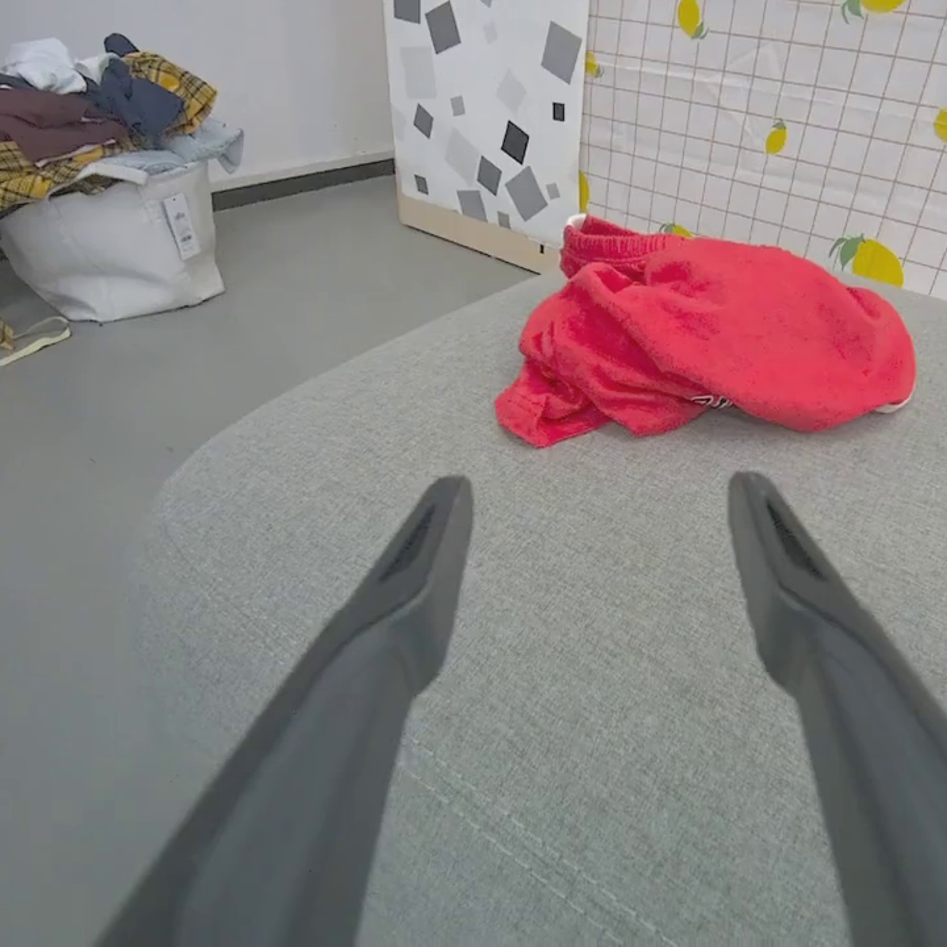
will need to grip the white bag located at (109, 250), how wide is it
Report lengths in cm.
20.6 centimetres
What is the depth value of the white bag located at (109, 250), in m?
1.013 metres
